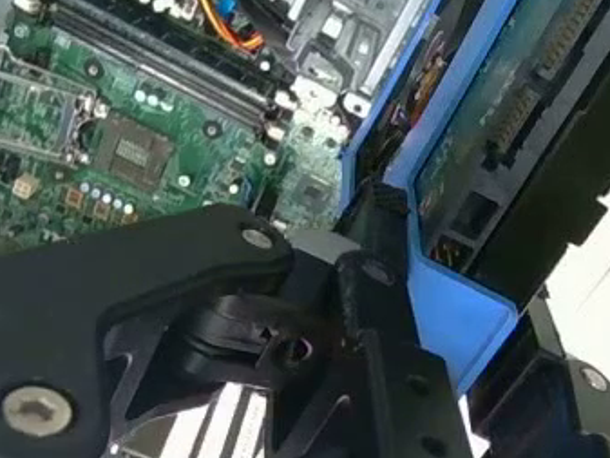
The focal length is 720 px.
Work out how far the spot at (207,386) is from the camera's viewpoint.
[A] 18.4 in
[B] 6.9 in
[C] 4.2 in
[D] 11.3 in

[C] 4.2 in

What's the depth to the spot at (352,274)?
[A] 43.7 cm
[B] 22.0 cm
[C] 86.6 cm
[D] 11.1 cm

[D] 11.1 cm

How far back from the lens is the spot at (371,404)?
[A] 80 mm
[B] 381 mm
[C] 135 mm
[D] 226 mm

[A] 80 mm

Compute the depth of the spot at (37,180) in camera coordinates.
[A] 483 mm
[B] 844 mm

[A] 483 mm

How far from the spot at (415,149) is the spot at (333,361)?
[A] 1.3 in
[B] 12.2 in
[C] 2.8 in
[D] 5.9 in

[C] 2.8 in

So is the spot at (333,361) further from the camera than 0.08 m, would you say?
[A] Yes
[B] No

[A] Yes

